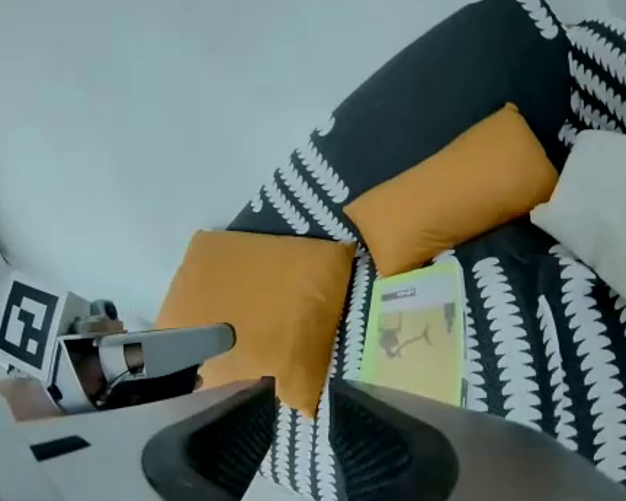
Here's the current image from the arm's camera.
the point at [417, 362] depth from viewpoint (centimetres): 27.7
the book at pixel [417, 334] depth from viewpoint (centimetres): 30.4
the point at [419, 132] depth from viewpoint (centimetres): 35.1
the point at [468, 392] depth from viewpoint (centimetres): 20.5
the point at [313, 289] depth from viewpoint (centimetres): 45.3
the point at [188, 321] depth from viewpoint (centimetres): 48.4
